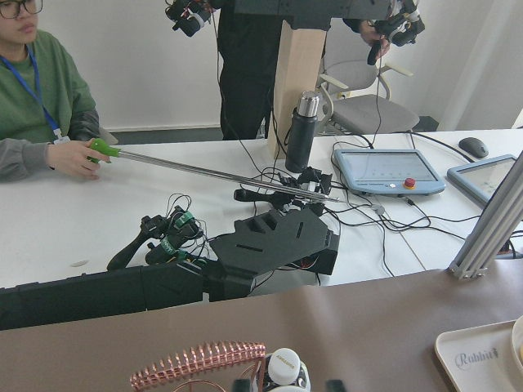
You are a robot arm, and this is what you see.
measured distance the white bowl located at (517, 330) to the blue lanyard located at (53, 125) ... 130.5 cm
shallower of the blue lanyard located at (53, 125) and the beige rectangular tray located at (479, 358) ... the beige rectangular tray
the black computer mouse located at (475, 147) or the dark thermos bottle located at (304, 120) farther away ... the black computer mouse
